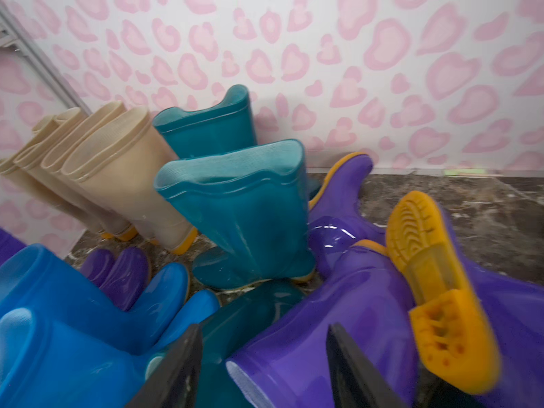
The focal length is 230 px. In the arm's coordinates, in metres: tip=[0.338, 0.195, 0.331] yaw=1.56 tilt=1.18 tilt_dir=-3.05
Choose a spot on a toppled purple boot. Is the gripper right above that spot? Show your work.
Toppled purple boot: pixel (291, 346)
Spot straight below the gripper: (302, 377)
Offset right in the picture ≈ -0.008 m
Offset up in the picture ≈ 0.024 m
Picture right, in the arm's axes = (cos(yaw), sin(yaw)) = (cos(1.56), sin(1.56)) = (0.011, 1.000)
Picture up, in the arm's axes = (-sin(yaw), cos(yaw)) = (-1.000, 0.011)
Move = offset right × picture right + offset up × picture up = -0.008 × (0.011, 1.000) + 0.024 × (-1.000, 0.011) = (-0.024, -0.008) m
Target = tip + move = (0.338, 0.195) + (-0.024, -0.008) = (0.314, 0.187) m
Distance to move = √((-0.024)² + (-0.008)²) = 0.025 m
Lined up (within 0.02 m)? 0.025 ≥ 0.02, so no
